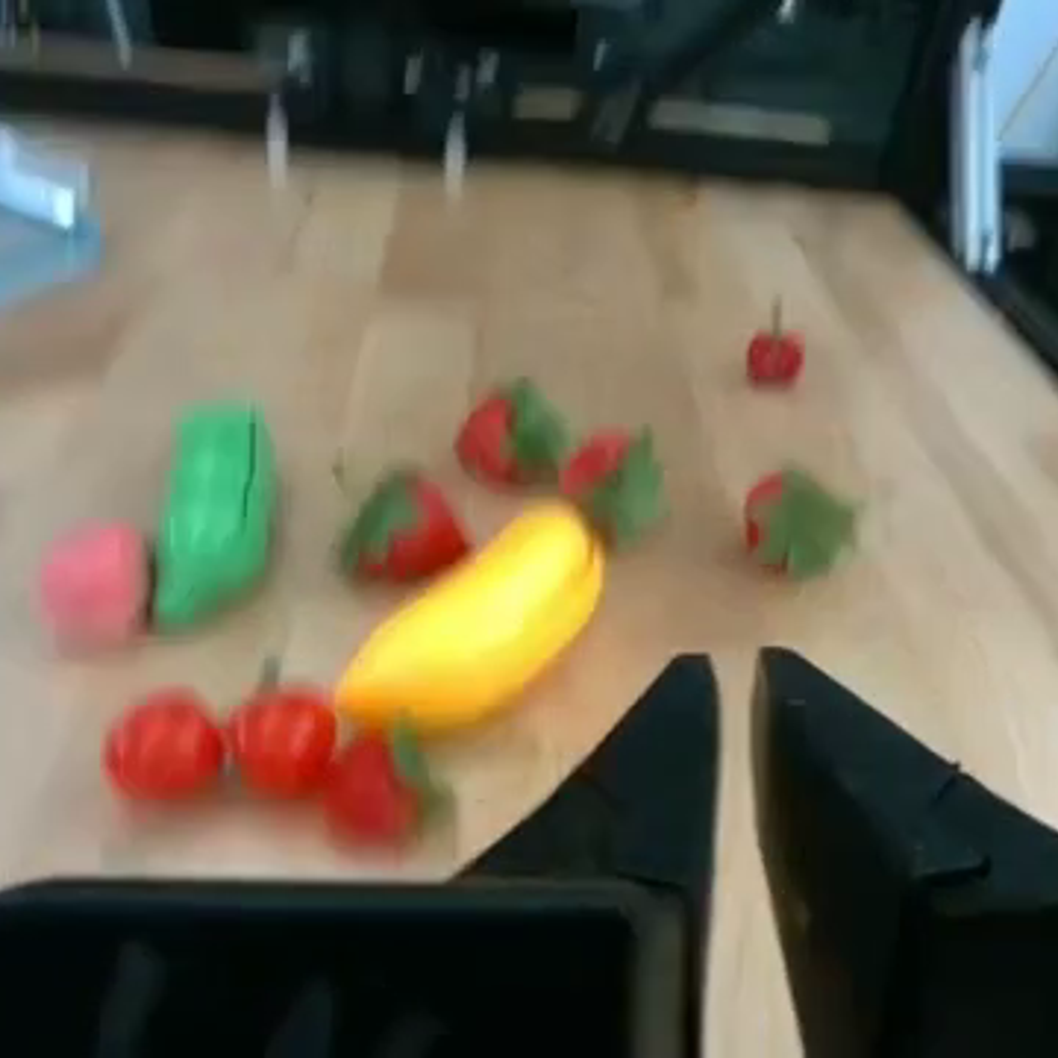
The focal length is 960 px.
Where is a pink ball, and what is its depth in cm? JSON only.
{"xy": [98, 556], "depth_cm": 24.8}
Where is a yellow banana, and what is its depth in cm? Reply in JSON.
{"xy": [451, 659], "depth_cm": 23.5}
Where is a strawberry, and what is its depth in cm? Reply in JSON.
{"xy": [803, 524], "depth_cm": 30.3}
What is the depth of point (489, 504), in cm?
32.6
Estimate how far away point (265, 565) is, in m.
0.288
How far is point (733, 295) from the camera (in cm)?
49.4
